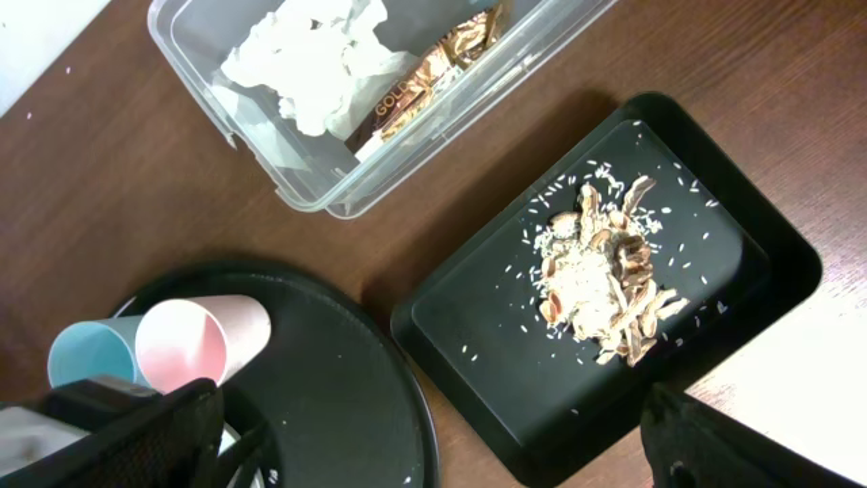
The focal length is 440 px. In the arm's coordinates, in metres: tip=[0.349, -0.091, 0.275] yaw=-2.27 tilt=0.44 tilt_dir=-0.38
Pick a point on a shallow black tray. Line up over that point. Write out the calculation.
Shallow black tray: at (534, 380)
Going straight down, the gripper lands at: (479, 279)
Error right in the picture ~ 0.047 m
Error up in the picture ~ -0.084 m
Picture right, in the arm's axes = (cos(yaw), sin(yaw)) = (cos(-2.27), sin(-2.27)) = (-0.644, -0.765)
Picture up, in the arm's axes = (-sin(yaw), cos(yaw)) = (0.765, -0.644)
Move = error right * picture right + error up * picture up = 0.047 * (-0.644, -0.765) + (-0.084) * (0.765, -0.644) = (-0.095, 0.018) m
New position = tip + move = (0.349, -0.091) + (-0.095, 0.018) = (0.254, -0.073) m
Distance to move = sqrt((-0.095)**2 + 0.018**2) = 0.097 m
Lined up already (within 0.02 m)? 0.097 >= 0.02, so no
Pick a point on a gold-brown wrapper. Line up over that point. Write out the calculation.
Gold-brown wrapper: at (462, 46)
Going straight down, the gripper lands at: (479, 279)
Error right in the picture ~ -0.013 m
Error up in the picture ~ 0.181 m
Picture right, in the arm's axes = (cos(yaw), sin(yaw)) = (cos(-2.27), sin(-2.27)) = (-0.644, -0.765)
Picture up, in the arm's axes = (-sin(yaw), cos(yaw)) = (0.765, -0.644)
Move = error right * picture right + error up * picture up = -0.013 * (-0.644, -0.765) + 0.181 * (0.765, -0.644) = (0.147, -0.107) m
New position = tip + move = (0.349, -0.091) + (0.147, -0.107) = (0.496, -0.198) m
Distance to move = sqrt(0.147**2 + (-0.107)**2) = 0.182 m
Lined up already (within 0.02 m)? 0.182 >= 0.02, so no
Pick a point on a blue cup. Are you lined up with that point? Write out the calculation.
Blue cup: at (91, 351)
Going straight down, the gripper lands at: (479, 279)
Error right in the picture ~ -0.311 m
Error up in the picture ~ -0.060 m
Picture right, in the arm's axes = (cos(yaw), sin(yaw)) = (cos(-2.27), sin(-2.27)) = (-0.644, -0.765)
Picture up, in the arm's axes = (-sin(yaw), cos(yaw)) = (0.765, -0.644)
Move = error right * picture right + error up * picture up = -0.311 * (-0.644, -0.765) + (-0.060) * (0.765, -0.644) = (0.154, 0.277) m
New position = tip + move = (0.349, -0.091) + (0.154, 0.277) = (0.503, 0.186) m
Distance to move = sqrt(0.154**2 + 0.277**2) = 0.317 m
Lined up (within 0.02 m)? 0.317 >= 0.02, so no
